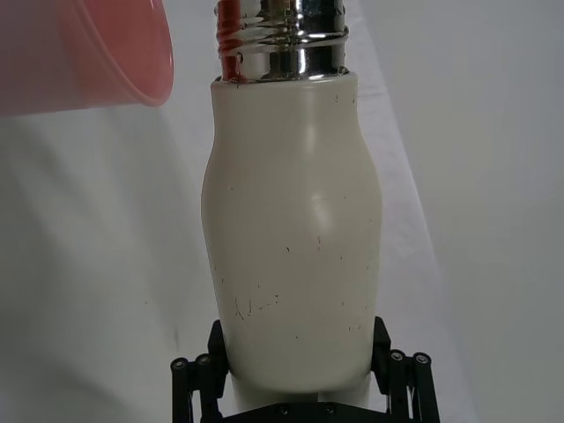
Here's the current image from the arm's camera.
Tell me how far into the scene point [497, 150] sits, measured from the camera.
22.6 inches or so.

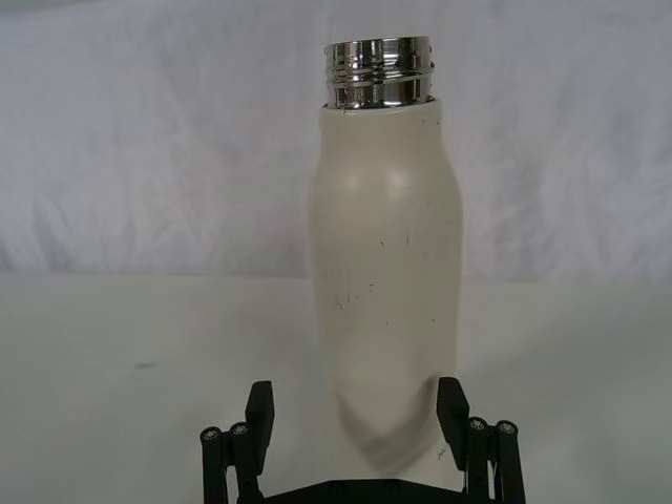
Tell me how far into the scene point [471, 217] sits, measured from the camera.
18.6 inches or so.

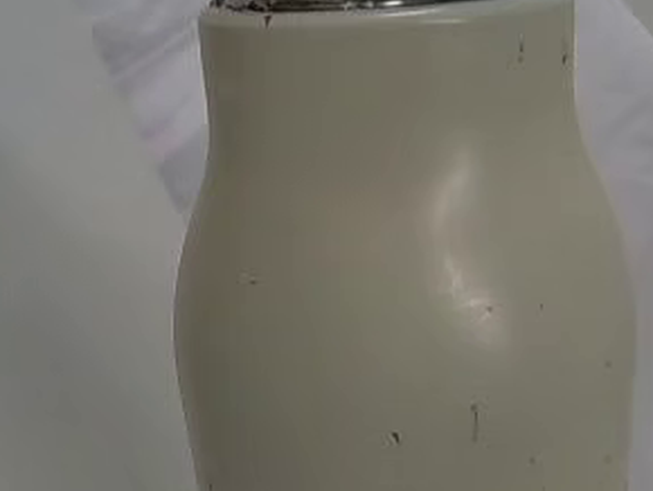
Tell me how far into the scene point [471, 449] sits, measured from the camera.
4.2 inches or so.

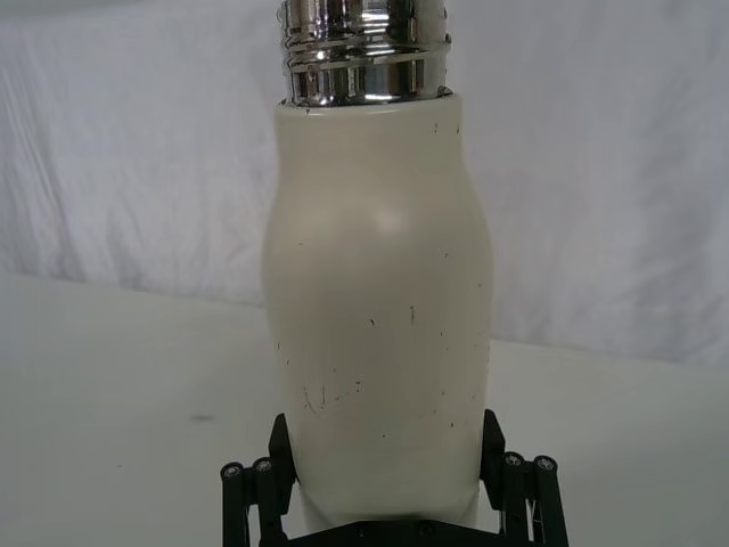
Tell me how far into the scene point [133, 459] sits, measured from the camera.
11.7 inches or so.

